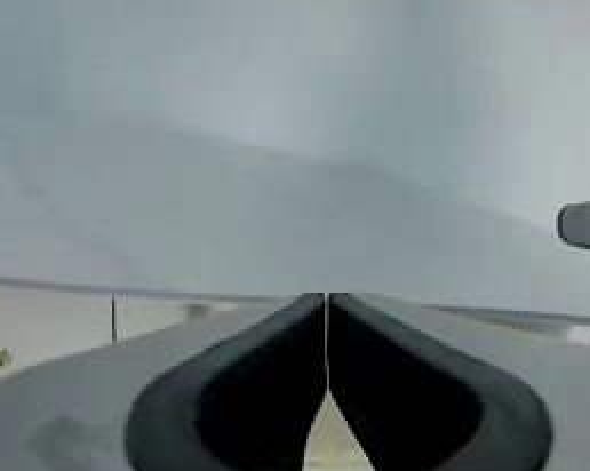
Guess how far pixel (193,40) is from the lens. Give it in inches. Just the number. 26.6
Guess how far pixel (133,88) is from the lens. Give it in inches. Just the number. 28.2
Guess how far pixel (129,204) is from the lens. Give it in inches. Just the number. 16.3
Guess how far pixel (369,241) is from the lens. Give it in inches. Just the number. 19.1
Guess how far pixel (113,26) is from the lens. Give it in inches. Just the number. 25.5
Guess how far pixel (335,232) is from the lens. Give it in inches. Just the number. 19.3
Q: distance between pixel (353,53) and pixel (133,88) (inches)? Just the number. 20.8
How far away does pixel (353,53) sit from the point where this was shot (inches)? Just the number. 27.8
